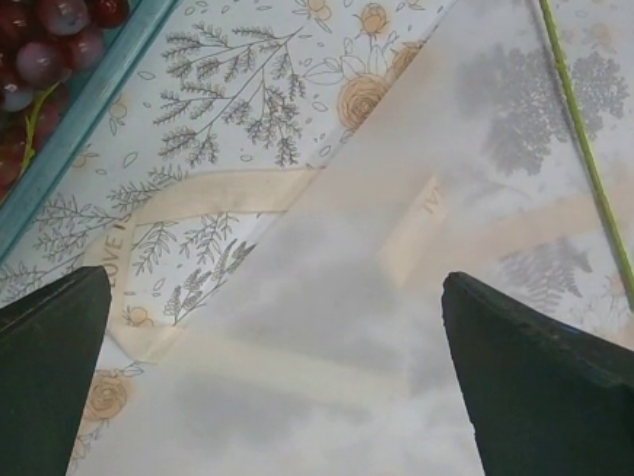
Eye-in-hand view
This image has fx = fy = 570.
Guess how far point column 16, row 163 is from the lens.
About 11.3in.
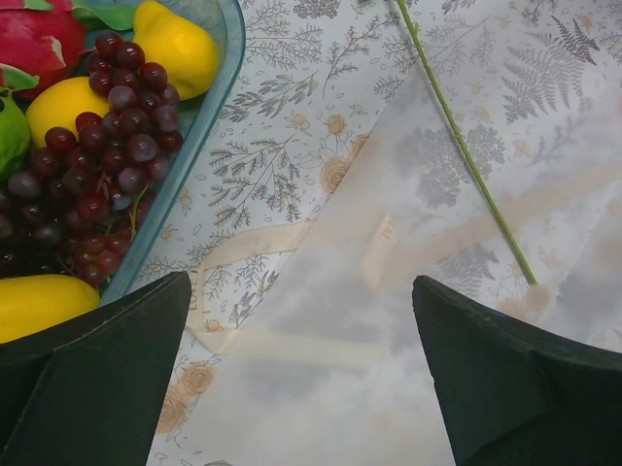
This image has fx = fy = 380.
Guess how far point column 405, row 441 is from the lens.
About 15.0in.
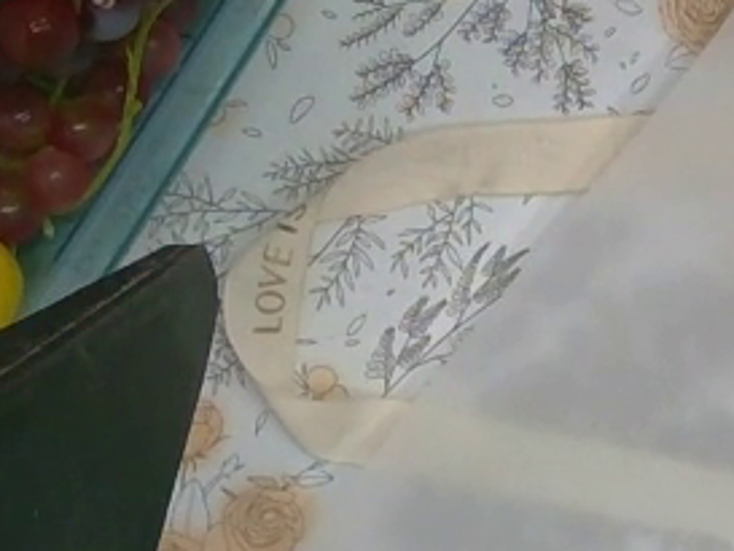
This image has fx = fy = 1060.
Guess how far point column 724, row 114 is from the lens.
About 14.0in.
